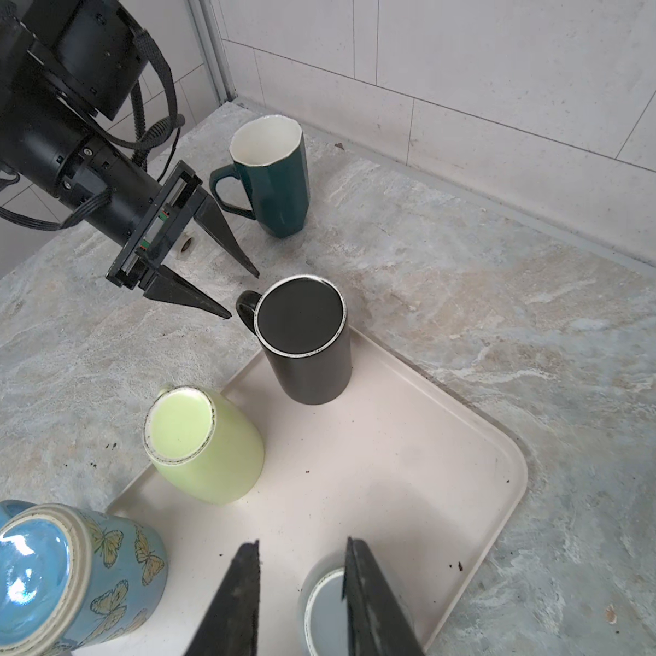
Input: Would a 800 mm advance of the gripper leave its fingertips short of the spot where they're even with the teal mug seen at 273,176?
A) No B) Yes
Output: A)
Input: is the teal mug seen at 273,176 down or up from the grey mug seen at 323,607 in the frame
A) up B) down
Output: A)
Input: Hey, can you tell whether the gripper is left or right of the grey mug seen at 323,607 in this picture?
A) left B) right
Output: A)
